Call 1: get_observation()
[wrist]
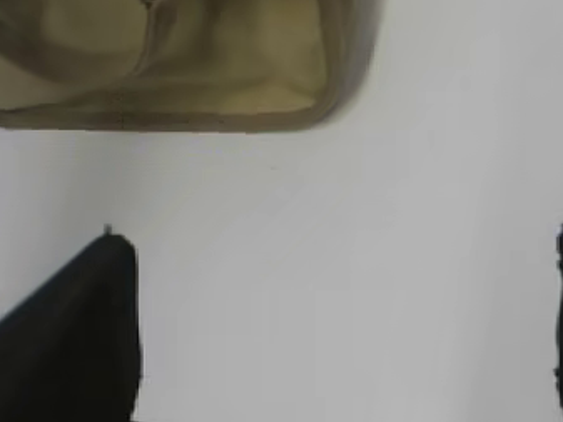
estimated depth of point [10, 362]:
3.5 in
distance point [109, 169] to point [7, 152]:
2.8 in
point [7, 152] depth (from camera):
20.0 in
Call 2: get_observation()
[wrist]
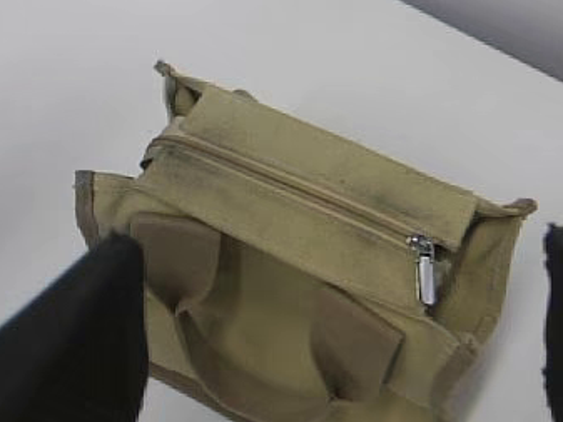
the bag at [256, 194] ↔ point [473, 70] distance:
13.3 in
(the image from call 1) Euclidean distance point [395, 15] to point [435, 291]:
6.3 in
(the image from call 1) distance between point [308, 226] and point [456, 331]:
3.7 in
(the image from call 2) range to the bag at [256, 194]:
18.1 in
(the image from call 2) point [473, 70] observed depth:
28.2 in
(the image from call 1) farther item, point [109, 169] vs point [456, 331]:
point [109, 169]
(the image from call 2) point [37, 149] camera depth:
28.2 in
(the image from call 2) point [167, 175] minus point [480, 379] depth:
-5.1 in
